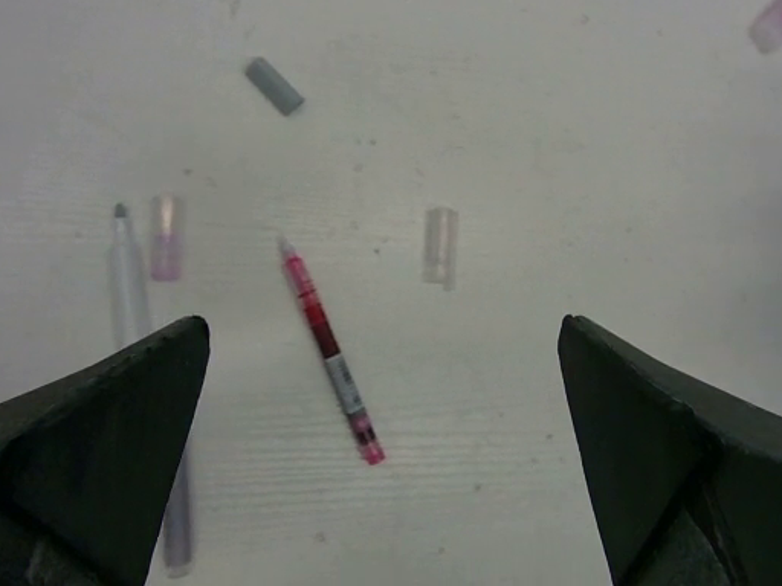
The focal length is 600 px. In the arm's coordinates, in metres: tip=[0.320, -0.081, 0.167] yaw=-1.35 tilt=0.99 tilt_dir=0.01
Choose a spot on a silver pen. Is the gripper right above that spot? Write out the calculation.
Silver pen: pixel (127, 269)
Where the gripper would land: (307, 308)
Offset right in the image ≈ -0.082 m
Offset up in the image ≈ 0.017 m
Image right, in the arm's axes = (cos(yaw), sin(yaw)) = (cos(-1.35), sin(-1.35)) = (0.219, -0.976)
Image up, in the arm's axes = (-sin(yaw), cos(yaw)) = (0.976, 0.219)
Move = offset right * image right + offset up * image up = -0.082 * (0.219, -0.976) + 0.017 * (0.976, 0.219) = (-0.001, 0.084) m
Goal = tip + move = (0.320, -0.081) + (-0.001, 0.084) = (0.319, 0.003) m
Distance to move = sqrt((-0.001)^2 + 0.084^2) = 0.084 m
Lined up (within 0.02 m)? 0.084 >= 0.02, so no
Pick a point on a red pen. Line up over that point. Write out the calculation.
Red pen: pixel (361, 426)
Where the gripper would land: (307, 308)
Offset right in the image ≈ 0.028 m
Offset up in the image ≈ -0.059 m
Image right, in the arm's axes = (cos(yaw), sin(yaw)) = (cos(-1.35), sin(-1.35)) = (0.219, -0.976)
Image up, in the arm's axes = (-sin(yaw), cos(yaw)) = (0.976, 0.219)
Move = offset right * image right + offset up * image up = 0.028 * (0.219, -0.976) + (-0.059) * (0.976, 0.219) = (-0.051, -0.040) m
Goal = tip + move = (0.320, -0.081) + (-0.051, -0.040) = (0.269, -0.121) m
Distance to move = sqrt((-0.051)^2 + (-0.040)^2) = 0.065 m
Lined up already (within 0.02 m)? 0.065 >= 0.02, so no
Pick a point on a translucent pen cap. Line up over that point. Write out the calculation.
Translucent pen cap: pixel (167, 205)
Where the gripper would land: (307, 308)
Offset right in the image ≈ -0.067 m
Offset up in the image ≈ 0.048 m
Image right, in the arm's axes = (cos(yaw), sin(yaw)) = (cos(-1.35), sin(-1.35)) = (0.219, -0.976)
Image up, in the arm's axes = (-sin(yaw), cos(yaw)) = (0.976, 0.219)
Move = offset right * image right + offset up * image up = -0.067 * (0.219, -0.976) + 0.048 * (0.976, 0.219) = (0.032, 0.076) m
Goal = tip + move = (0.320, -0.081) + (0.032, 0.076) = (0.352, -0.005) m
Distance to move = sqrt(0.032^2 + 0.076^2) = 0.082 m
Lined up already (within 0.02 m)? 0.082 >= 0.02, so no
